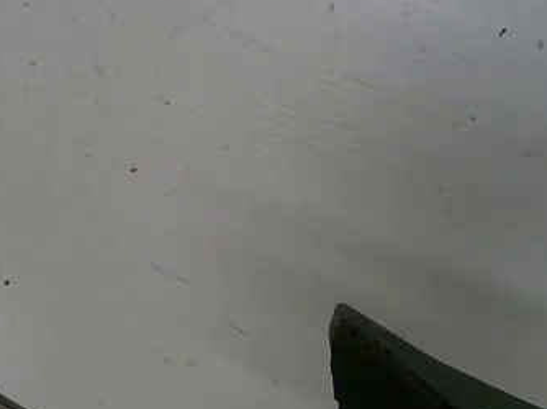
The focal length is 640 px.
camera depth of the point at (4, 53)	33.8 cm.
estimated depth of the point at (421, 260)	30.5 cm.
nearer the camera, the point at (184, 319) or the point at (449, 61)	The point at (449, 61).
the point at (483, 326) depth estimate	30.6 cm.
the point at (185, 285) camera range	35.0 cm.
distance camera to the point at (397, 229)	30.4 cm.
